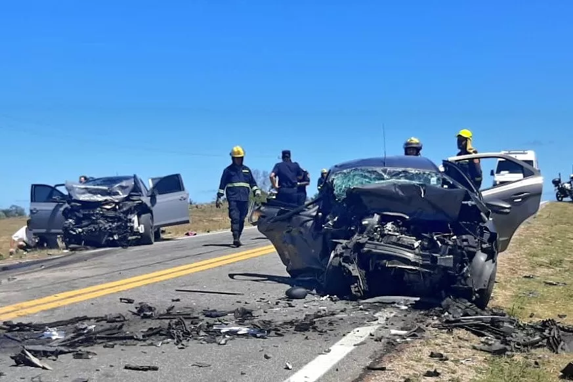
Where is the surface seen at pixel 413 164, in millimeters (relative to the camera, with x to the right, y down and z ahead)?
(1543, -324, 8664)

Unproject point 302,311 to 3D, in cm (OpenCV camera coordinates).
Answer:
(16, 121, 713)

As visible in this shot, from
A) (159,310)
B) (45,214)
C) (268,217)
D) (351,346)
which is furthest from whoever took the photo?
(45,214)

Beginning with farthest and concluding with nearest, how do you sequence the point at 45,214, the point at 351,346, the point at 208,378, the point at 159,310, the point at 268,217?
the point at 45,214
the point at 268,217
the point at 159,310
the point at 351,346
the point at 208,378

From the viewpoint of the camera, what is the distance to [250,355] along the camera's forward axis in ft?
17.6

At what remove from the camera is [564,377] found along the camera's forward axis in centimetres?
487

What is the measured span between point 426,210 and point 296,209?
5.94ft

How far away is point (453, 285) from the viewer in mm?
7219

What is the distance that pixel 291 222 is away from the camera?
8.73 metres

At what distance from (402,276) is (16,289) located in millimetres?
4869

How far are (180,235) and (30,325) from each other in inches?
575

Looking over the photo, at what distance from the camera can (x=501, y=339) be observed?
5.96m

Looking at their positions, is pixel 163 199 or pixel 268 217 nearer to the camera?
pixel 268 217

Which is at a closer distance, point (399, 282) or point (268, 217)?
point (399, 282)

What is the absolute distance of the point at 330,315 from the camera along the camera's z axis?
6.88m

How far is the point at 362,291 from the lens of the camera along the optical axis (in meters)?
7.52

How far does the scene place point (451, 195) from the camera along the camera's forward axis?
24.7 feet

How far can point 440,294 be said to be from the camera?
7391 mm

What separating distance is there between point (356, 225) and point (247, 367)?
3.11 m

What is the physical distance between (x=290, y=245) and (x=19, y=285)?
361 centimetres

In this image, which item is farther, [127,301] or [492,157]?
[492,157]

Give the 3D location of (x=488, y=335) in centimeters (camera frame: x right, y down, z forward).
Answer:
(173, 124, 610)

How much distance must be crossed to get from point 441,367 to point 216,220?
2544cm
